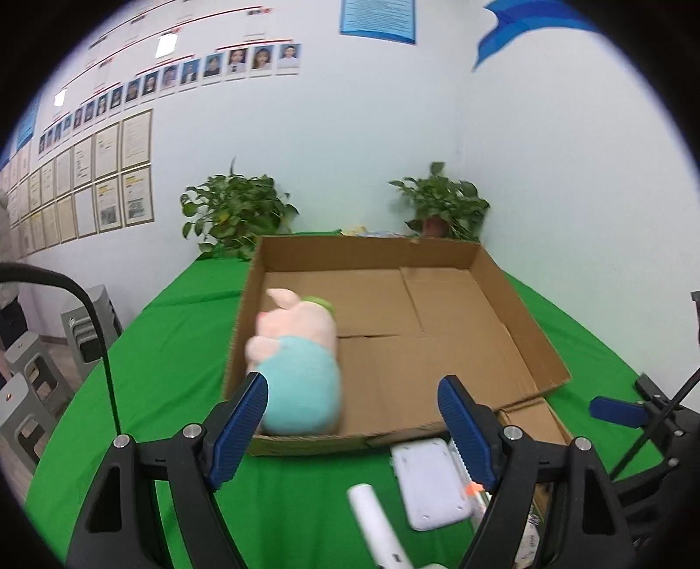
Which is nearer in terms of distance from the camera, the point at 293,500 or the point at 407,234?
the point at 293,500

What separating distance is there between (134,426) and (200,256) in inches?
29.57

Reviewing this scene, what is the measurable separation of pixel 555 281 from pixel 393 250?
0.564 m

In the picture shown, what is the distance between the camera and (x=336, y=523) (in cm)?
17.8

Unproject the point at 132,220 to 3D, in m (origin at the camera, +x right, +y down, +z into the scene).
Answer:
(-1.265, -0.473, 1.132)

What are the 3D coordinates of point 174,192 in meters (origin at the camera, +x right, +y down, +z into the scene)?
(-0.915, -0.571, 1.097)

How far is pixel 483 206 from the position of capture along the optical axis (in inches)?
37.50

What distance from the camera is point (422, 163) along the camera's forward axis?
3.686 feet

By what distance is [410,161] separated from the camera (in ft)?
3.672

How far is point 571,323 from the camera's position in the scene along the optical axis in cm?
51.7

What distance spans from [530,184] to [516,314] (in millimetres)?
629

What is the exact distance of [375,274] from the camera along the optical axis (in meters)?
0.480

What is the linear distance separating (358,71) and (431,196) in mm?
716

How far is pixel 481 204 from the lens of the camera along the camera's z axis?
94.1 cm

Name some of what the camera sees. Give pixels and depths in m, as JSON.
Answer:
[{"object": "plush pig", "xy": [302, 372], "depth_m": 0.240}, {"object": "open cardboard box", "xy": [525, 333], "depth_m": 0.348}]

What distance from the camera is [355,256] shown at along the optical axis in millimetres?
468

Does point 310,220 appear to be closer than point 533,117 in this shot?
No

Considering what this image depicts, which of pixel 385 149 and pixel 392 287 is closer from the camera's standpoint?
pixel 392 287
